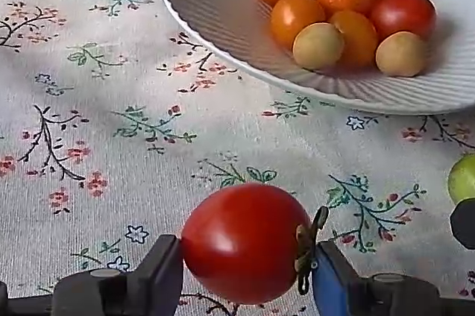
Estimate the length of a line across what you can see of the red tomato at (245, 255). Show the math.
Physical size ~ 3.2 cm
Edges: (233, 302), (264, 184)
Size in the image = sqrt((264 - 233)**2 + (302 - 184)**2) = 122 px
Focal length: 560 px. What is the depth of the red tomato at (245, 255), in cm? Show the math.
Distance from the camera = focal length * physical size / size in the image = 560 * 3.2 / 122 = 14.7 cm
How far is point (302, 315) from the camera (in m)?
0.192
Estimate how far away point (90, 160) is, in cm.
23.3
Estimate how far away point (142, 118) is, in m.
0.265
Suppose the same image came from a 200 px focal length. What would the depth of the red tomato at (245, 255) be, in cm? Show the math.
Distance from the camera = focal length * physical size / size in the image = 200 * 3.2 / 122 = 5.2 cm
